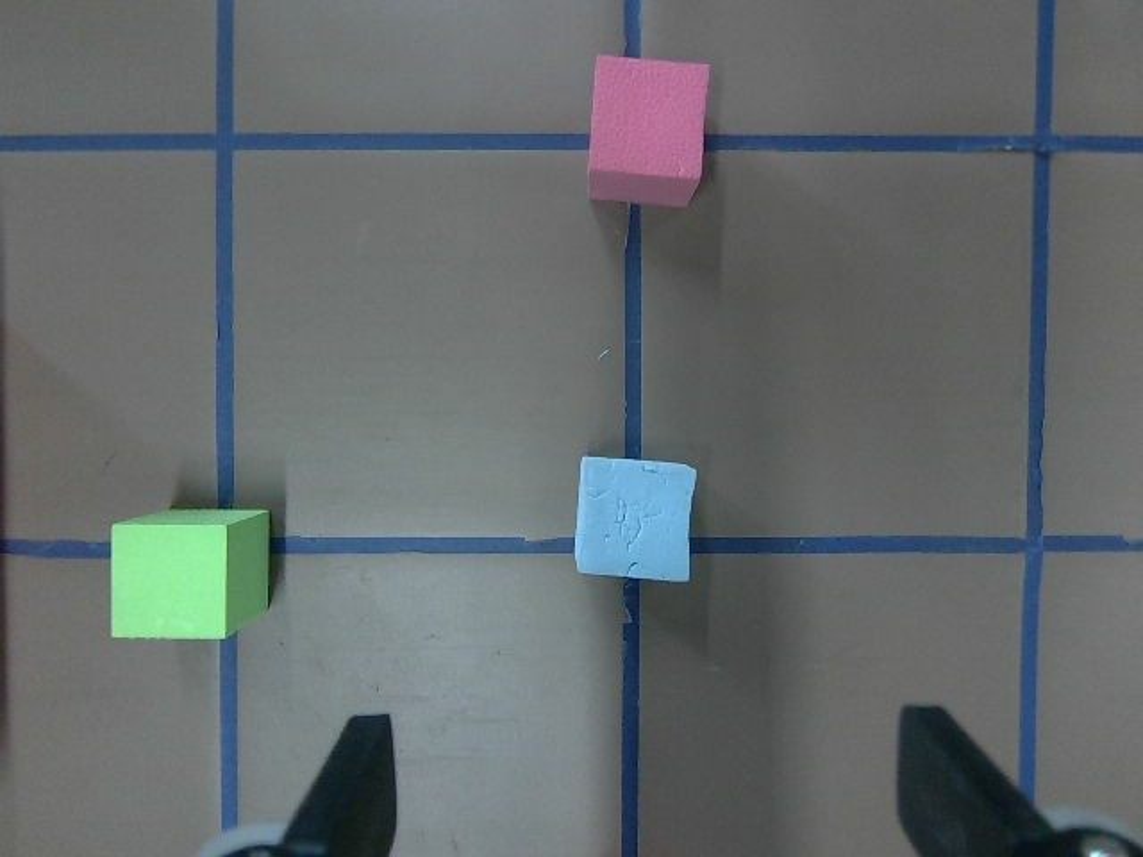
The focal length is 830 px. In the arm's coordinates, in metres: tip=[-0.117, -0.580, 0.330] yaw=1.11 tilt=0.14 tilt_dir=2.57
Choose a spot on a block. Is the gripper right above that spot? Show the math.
Block: pixel (649, 102)
Where the gripper would land: (597, 555)
Error right in the image ≈ 0.031 m
Error up in the image ≈ 0.234 m
Image right, in the arm's axes = (cos(yaw), sin(yaw)) = (cos(1.11), sin(1.11)) = (0.445, 0.896)
Image up, in the arm's axes = (-sin(yaw), cos(yaw)) = (-0.896, 0.445)
Move = error right × image right + error up × image up = 0.031 × (0.445, 0.896) + 0.234 × (-0.896, 0.445) = (-0.196, 0.132) m
New position = tip + move = (-0.117, -0.580) + (-0.196, 0.132) = (-0.313, -0.448) m
Length of the move = √((-0.196)² + 0.132²) = 0.236 m
Lined up (within 0.02 m)? 0.236 ≥ 0.02, so no
